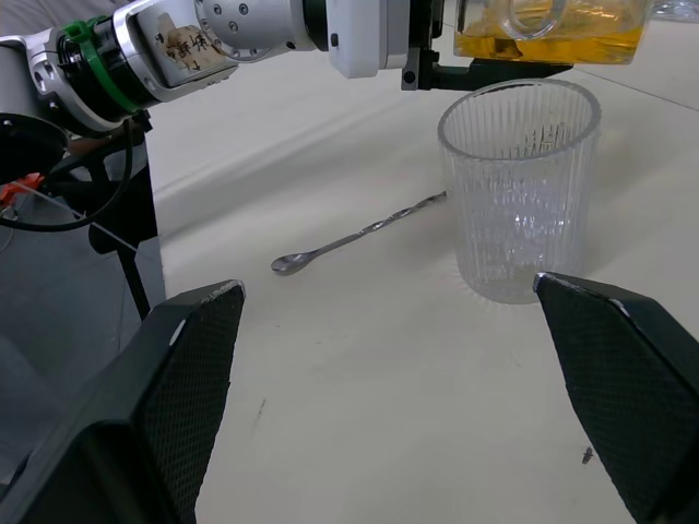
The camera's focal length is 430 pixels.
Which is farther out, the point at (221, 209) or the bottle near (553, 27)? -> The point at (221, 209)
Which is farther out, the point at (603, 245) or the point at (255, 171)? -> The point at (255, 171)
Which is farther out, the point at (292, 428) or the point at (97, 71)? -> The point at (97, 71)
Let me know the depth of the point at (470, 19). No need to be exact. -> 8 in
